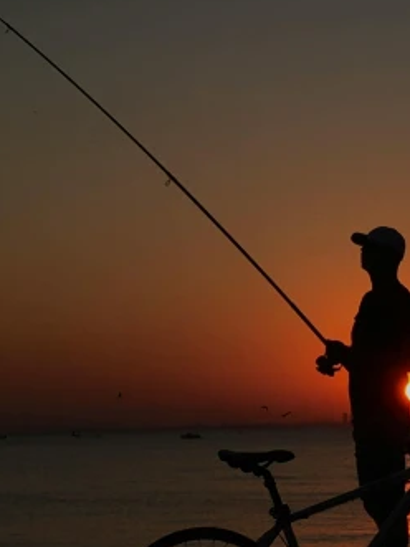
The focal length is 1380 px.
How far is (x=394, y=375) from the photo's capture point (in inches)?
321

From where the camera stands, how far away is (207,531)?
7357mm

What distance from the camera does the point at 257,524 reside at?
184 ft

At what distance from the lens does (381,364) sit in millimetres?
8162

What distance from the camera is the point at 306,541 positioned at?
152 ft

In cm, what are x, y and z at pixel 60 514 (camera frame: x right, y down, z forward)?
(-698, 1168, 6725)

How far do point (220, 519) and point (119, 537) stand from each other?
9629 millimetres

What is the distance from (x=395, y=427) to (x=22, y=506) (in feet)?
231

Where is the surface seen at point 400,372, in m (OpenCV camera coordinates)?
(1.17, 0.59, 8.17)

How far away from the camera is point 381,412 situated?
8.11 metres

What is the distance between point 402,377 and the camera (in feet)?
26.9

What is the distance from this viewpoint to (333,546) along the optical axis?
43409 mm

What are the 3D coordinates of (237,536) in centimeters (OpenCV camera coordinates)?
(18, 142, 746)

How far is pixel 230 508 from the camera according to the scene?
71.2 metres
